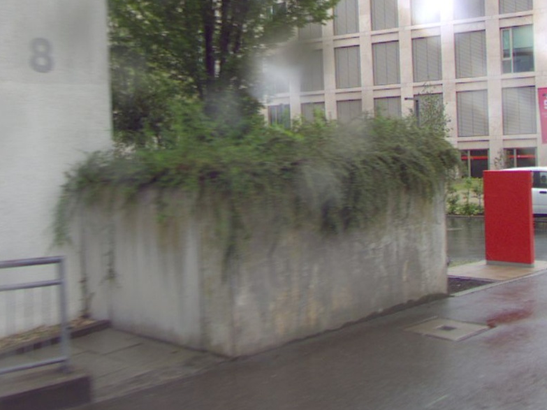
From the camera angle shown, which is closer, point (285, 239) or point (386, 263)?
point (285, 239)

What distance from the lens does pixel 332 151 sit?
6532mm

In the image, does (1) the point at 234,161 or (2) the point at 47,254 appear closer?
(1) the point at 234,161

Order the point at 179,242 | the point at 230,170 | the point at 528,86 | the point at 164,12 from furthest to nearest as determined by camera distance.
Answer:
the point at 528,86 > the point at 164,12 > the point at 179,242 > the point at 230,170

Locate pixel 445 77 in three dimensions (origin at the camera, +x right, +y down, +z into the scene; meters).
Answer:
(11.24, -8.23, 48.48)

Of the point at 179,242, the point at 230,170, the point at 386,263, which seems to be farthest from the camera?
the point at 386,263

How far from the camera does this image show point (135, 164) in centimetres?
601

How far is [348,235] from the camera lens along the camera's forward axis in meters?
6.54

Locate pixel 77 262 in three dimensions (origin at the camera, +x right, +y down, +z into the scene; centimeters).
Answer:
(-188, 54, 649)

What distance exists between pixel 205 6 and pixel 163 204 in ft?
10.4

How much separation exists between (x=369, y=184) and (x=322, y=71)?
1835 inches

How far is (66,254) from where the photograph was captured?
6401 mm

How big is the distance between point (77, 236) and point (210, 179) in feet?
6.22

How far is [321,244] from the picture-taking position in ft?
20.3

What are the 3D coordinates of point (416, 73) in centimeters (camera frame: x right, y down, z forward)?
(970, -883, 5009)

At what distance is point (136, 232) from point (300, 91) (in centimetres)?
4754

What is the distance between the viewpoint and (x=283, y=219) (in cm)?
563

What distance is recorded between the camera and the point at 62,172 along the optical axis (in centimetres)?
633

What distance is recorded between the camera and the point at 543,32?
45858 mm

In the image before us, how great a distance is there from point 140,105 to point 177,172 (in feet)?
17.1

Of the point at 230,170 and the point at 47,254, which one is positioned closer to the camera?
the point at 230,170

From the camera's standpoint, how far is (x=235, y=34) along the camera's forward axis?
7.39 meters

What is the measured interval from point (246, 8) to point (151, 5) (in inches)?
40.1
